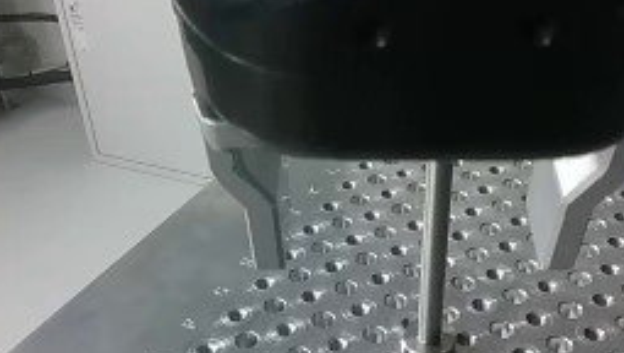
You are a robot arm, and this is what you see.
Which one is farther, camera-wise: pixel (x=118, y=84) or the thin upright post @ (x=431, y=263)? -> Pixel (x=118, y=84).
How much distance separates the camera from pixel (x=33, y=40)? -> 78 inches.
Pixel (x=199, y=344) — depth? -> 10 inches.
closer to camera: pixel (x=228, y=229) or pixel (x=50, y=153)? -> Pixel (x=228, y=229).
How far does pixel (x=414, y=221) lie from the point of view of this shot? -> 13 inches.
